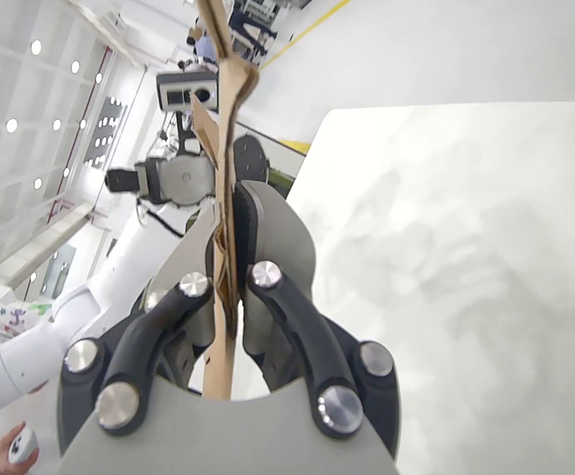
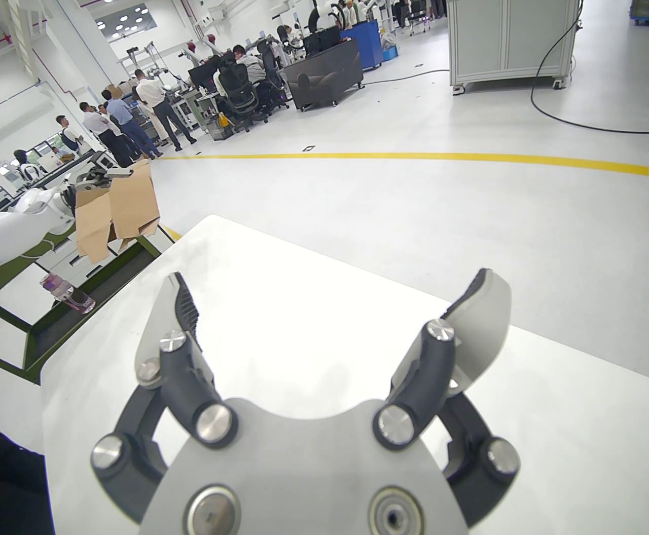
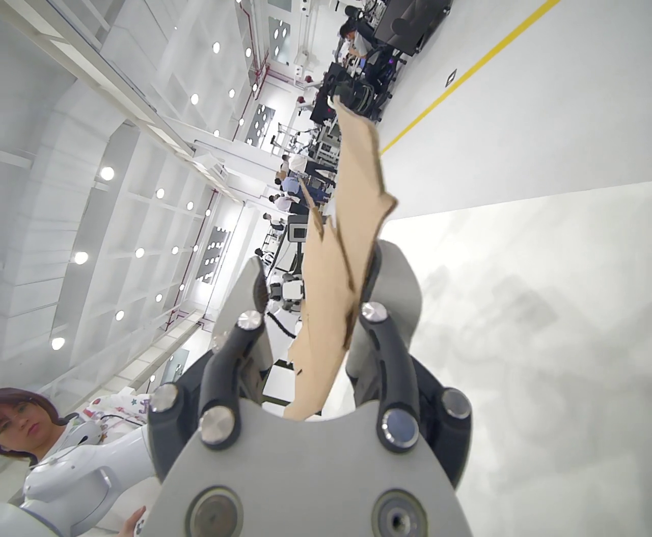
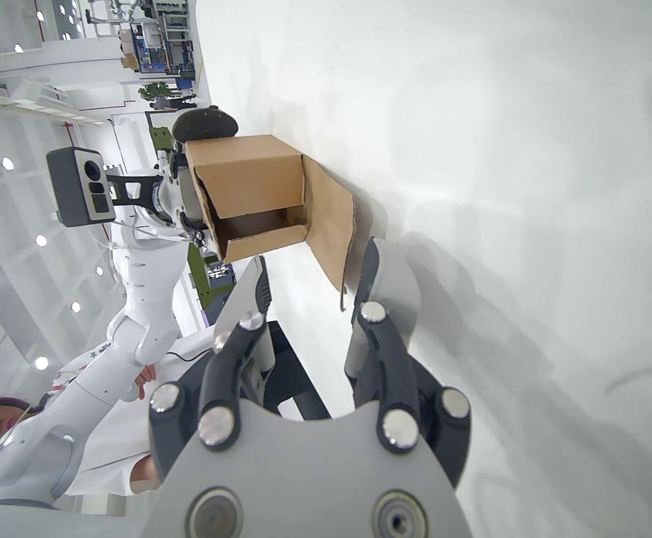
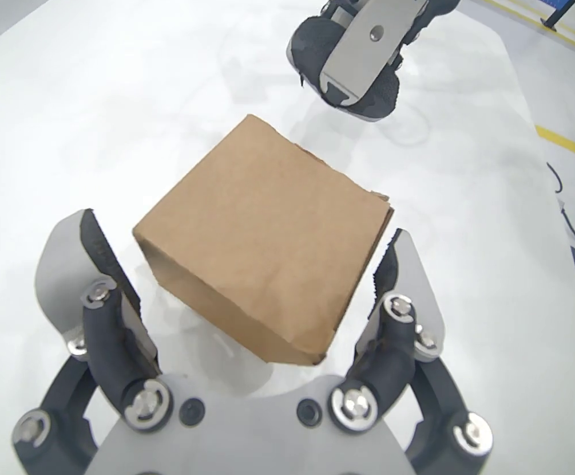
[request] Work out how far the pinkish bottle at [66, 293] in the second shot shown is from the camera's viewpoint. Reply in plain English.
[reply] Roughly 82.5 cm.
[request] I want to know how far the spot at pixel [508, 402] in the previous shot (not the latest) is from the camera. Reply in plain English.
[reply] The spot at pixel [508, 402] in the previous shot (not the latest) sits about 8.2 cm away.
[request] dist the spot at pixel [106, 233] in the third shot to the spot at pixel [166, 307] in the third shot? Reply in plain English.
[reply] Around 305.6 cm.
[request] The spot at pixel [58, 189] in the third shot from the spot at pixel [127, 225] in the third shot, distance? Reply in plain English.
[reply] approx 155.8 cm
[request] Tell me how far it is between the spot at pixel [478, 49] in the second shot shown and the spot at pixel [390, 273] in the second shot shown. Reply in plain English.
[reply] Best guess: 221.9 cm.
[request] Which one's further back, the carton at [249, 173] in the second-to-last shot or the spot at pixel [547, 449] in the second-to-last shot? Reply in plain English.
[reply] The carton at [249, 173] in the second-to-last shot is the farther one.
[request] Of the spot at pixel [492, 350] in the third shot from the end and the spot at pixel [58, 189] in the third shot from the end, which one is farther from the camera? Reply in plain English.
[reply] The spot at pixel [58, 189] in the third shot from the end is deeper.
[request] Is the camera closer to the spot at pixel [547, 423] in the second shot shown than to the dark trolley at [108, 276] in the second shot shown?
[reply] yes
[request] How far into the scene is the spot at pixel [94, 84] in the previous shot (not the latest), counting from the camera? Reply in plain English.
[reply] Approximately 378.1 cm.
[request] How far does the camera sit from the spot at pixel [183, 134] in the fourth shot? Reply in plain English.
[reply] Roughly 20.0 cm.
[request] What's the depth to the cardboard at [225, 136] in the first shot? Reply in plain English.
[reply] Looks like 9.3 cm.
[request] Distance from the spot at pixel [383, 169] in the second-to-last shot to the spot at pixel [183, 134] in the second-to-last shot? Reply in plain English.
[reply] approx 18.2 cm
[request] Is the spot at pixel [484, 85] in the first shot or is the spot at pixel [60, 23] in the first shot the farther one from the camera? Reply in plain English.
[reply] The spot at pixel [60, 23] in the first shot, by depth.
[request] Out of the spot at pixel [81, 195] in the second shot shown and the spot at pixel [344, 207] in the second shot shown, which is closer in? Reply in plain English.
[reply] The closer one is the spot at pixel [81, 195] in the second shot shown.
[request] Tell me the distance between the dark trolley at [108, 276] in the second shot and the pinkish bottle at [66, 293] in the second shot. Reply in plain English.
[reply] Estimated: 28.7 cm.
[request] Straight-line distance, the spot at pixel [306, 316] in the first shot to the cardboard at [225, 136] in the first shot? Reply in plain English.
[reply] Straight line: 6.1 cm.
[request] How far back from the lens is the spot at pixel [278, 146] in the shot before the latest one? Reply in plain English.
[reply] That's 19.5 cm.
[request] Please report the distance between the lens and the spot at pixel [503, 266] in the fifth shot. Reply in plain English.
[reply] The spot at pixel [503, 266] in the fifth shot sits about 25.2 cm away.
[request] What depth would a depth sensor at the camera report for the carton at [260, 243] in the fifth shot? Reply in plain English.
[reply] Roughly 10.2 cm.
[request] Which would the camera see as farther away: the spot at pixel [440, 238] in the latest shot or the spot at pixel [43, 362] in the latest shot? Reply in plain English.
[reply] I'd go with the spot at pixel [440, 238] in the latest shot.
